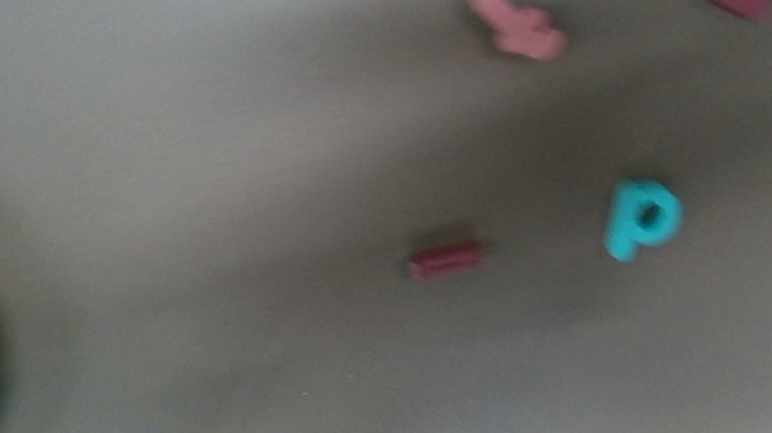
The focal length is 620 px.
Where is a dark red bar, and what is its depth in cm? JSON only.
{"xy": [462, 256], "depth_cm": 24.9}
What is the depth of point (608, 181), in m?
0.248
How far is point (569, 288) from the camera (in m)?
0.267
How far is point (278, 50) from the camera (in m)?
0.215
